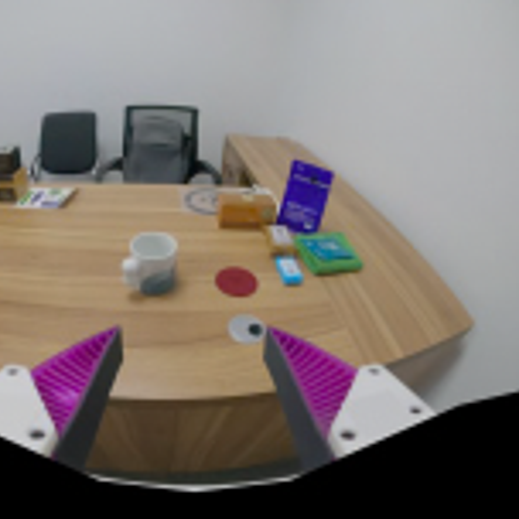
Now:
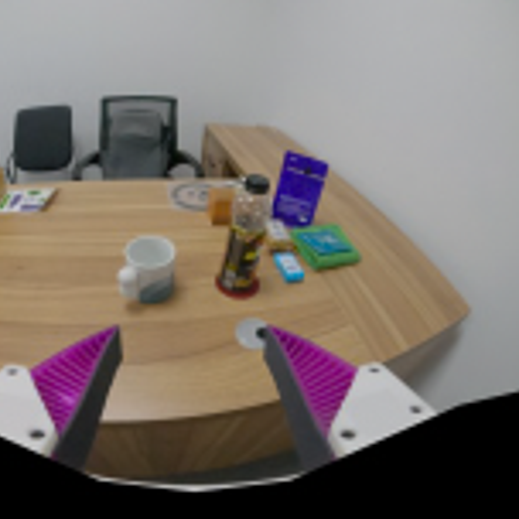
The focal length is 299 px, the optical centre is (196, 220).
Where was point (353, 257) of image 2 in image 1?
[354, 264]
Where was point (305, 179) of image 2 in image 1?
[311, 187]
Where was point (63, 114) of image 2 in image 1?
[87, 120]
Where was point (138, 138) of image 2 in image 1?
[159, 145]
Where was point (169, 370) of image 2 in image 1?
[160, 355]
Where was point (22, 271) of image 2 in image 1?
[37, 259]
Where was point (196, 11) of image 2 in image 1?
[218, 24]
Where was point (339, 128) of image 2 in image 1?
[354, 140]
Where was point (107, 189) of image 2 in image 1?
[124, 191]
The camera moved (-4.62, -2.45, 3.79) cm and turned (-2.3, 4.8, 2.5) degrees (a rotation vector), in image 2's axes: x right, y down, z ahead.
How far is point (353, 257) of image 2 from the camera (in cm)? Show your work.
Match in image 1: (354, 264)
Lens distortion: too large to triangulate
Estimated depth ~ 66.2 cm
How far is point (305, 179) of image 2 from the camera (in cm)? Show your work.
Match in image 1: (311, 187)
Lens distortion: too large to triangulate
Estimated depth ~ 73.6 cm
